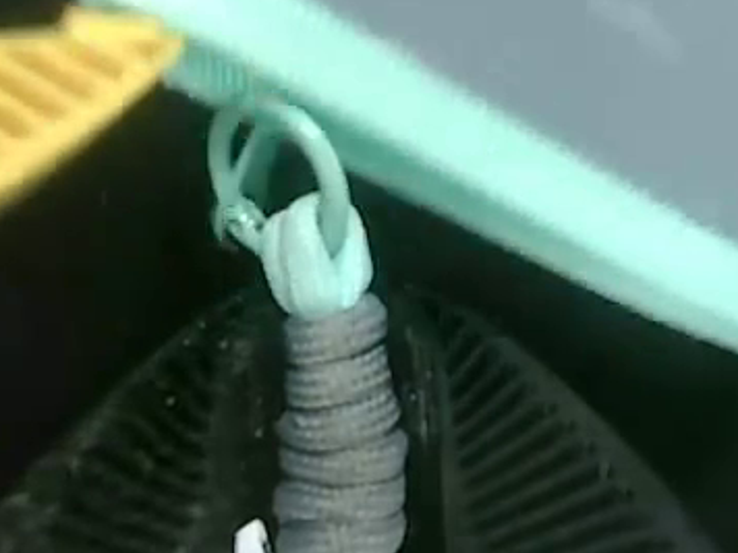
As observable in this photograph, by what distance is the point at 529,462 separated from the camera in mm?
100

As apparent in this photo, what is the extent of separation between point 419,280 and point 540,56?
45mm

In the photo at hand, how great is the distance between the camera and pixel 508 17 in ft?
0.507

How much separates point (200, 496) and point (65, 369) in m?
0.075

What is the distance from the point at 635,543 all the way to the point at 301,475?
0.164 ft

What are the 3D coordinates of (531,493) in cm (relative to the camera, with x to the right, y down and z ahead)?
(1.7, 2.2, 9.6)

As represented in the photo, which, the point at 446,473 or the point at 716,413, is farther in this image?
the point at 716,413

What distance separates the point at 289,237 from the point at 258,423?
0.024 metres

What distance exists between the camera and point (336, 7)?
0.496 ft

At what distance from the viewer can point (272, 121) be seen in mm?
126

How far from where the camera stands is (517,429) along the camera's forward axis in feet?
0.345

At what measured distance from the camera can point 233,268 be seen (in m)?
0.162

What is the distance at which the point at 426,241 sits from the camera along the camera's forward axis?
0.548ft

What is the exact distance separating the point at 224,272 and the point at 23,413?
41mm

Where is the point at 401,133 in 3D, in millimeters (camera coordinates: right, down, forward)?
(4, -20, 128)

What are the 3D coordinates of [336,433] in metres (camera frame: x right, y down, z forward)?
(-0.004, 0.020, 0.124)

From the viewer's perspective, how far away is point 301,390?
12.5cm

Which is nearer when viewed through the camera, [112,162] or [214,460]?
[214,460]

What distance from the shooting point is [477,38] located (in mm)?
154

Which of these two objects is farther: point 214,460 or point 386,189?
point 386,189
